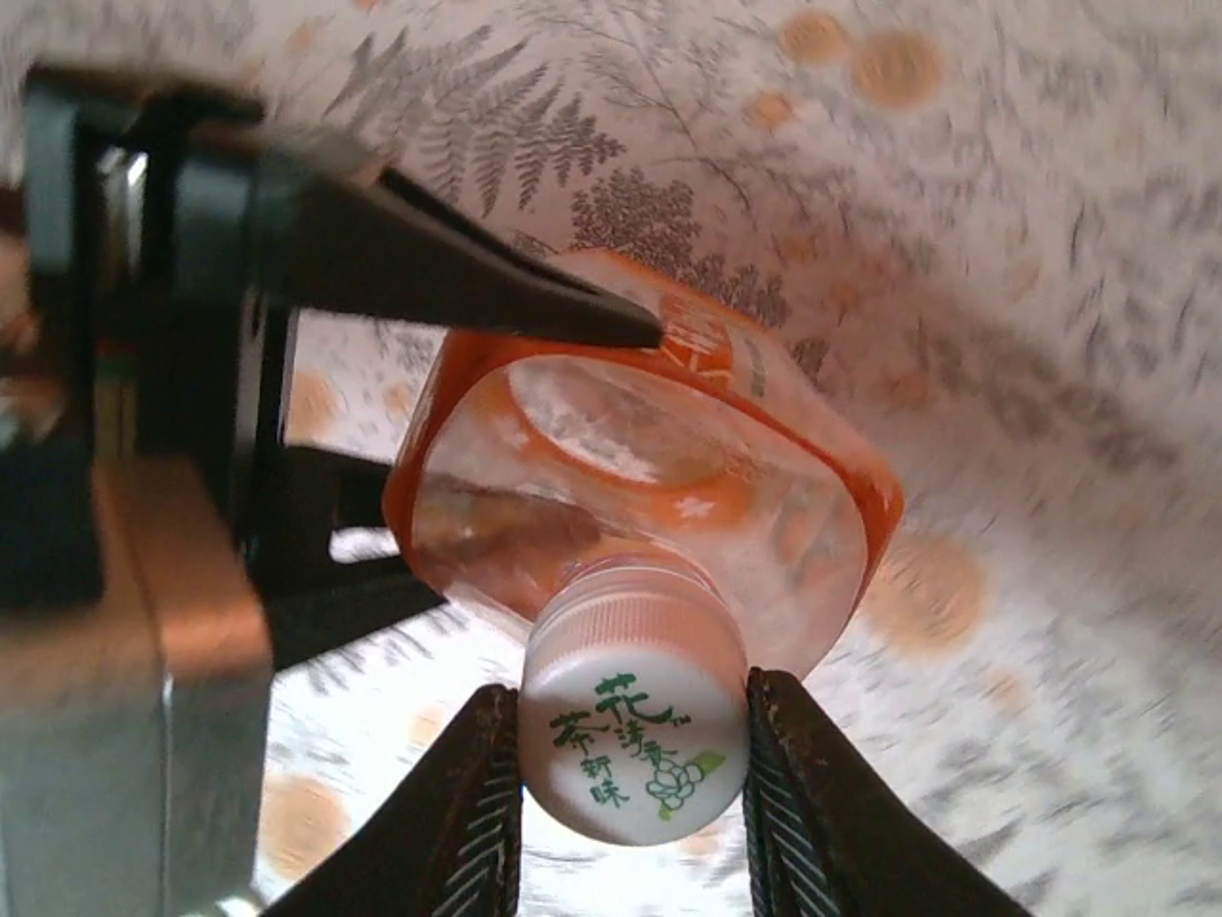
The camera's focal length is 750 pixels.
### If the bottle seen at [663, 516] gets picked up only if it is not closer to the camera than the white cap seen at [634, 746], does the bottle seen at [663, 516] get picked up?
Yes

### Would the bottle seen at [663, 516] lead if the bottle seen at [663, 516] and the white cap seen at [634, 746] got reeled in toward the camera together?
No

